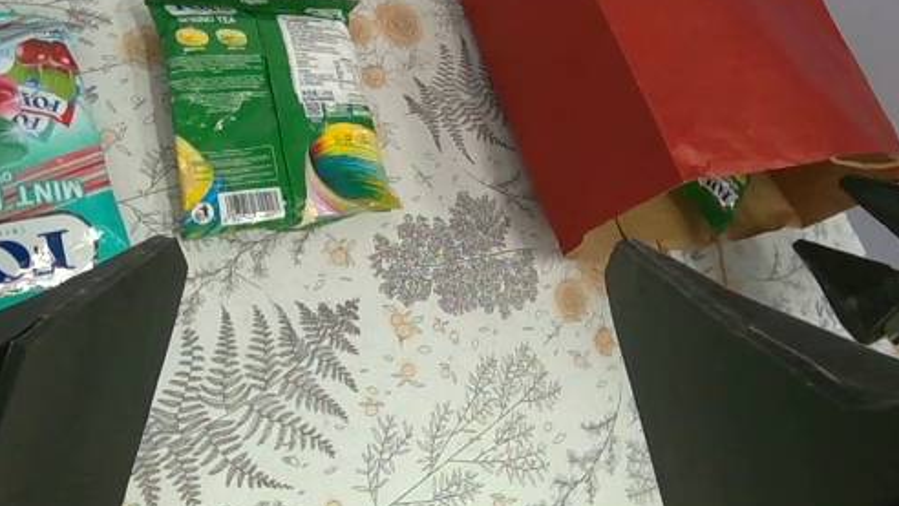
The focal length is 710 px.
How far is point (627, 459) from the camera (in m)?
0.482
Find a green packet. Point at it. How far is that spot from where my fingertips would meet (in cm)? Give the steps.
Where the fingertips would meet: at (392, 250), depth ~ 14.9 cm
Green packet: at (278, 150), depth ~ 41.4 cm
Ahead = object depth - fingertip depth = 41.4 - 14.9 = 26.5 cm
Right of the fingertips ~ -7.3 cm
Down from the fingertips ~ -2.5 cm
Total distance = sqrt(ahead**2 + right**2 + down**2) = sqrt(26.5**2 + (-7.3)**2 + (-2.5)**2) = 27.6 cm
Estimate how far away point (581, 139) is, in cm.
46.6
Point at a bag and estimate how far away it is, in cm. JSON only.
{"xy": [664, 46], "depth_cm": 45.6}
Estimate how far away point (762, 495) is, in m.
0.087
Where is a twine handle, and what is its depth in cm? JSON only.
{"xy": [890, 165], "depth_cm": 53.6}
